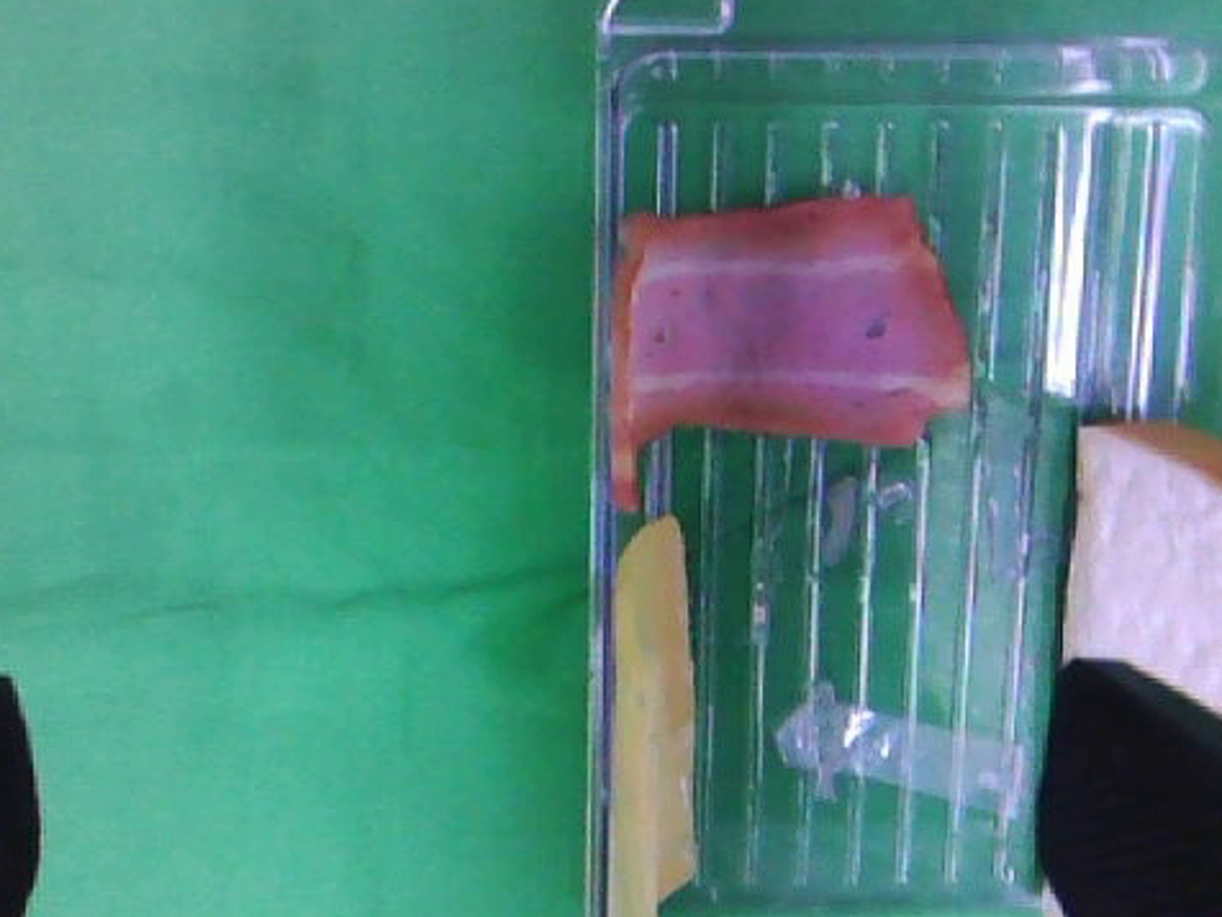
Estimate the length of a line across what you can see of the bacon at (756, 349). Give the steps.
Physical span ≈ 7.0 cm
Endpoints: (614, 362), (964, 332)
Span in pixels = √((964 - 614)² + (362 - 332)²) = 351 px
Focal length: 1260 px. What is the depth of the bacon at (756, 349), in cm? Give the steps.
Distance from the camera = focal length × physical span / span in pixels = 1260 × 7.0 / 351 = 25.1 cm
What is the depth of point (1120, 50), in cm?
25.4
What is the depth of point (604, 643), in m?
0.261
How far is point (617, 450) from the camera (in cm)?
26.0
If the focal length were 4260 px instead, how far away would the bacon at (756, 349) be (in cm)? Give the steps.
Distance from the camera = focal length × physical span / span in pixels = 4260 × 7.0 / 351 = 85.0 cm
